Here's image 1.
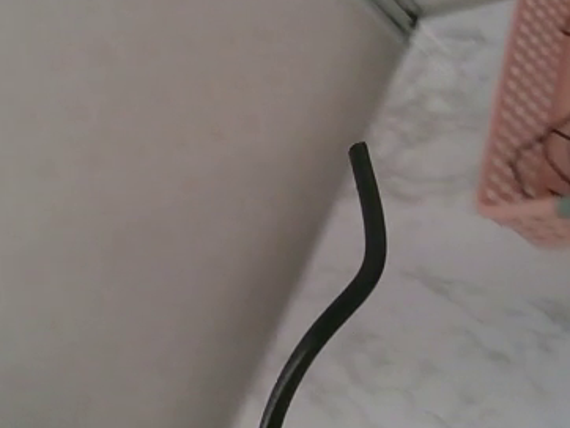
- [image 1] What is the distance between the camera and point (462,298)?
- 549 mm
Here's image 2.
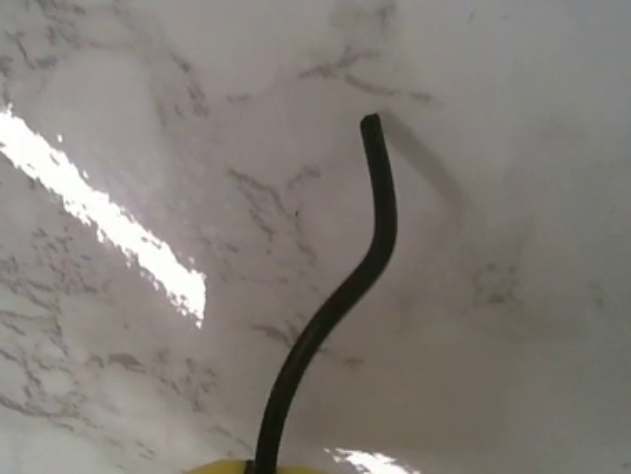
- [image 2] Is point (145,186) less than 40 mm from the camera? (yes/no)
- No
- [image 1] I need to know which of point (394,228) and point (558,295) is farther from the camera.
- Point (394,228)
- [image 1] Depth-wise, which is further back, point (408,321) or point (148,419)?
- Point (148,419)
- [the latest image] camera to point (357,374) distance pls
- 101 mm
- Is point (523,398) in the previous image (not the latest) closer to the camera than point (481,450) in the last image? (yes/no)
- No
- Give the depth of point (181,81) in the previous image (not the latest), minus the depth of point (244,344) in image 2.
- 586 mm
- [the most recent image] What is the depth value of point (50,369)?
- 106 mm
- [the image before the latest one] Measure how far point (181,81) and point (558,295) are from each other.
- 435 mm
